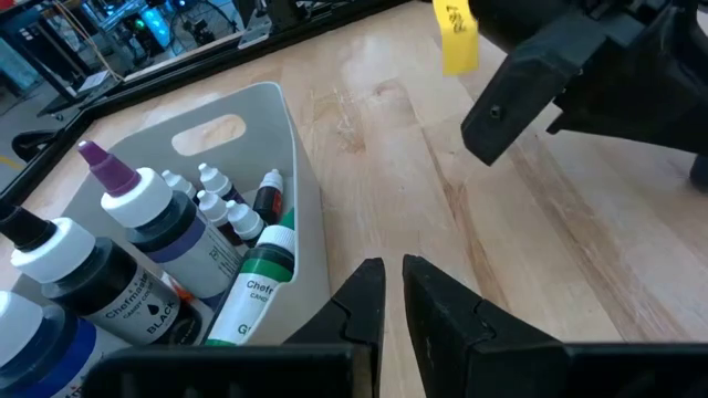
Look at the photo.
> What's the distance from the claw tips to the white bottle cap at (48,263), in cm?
Approx. 14.4 centimetres.
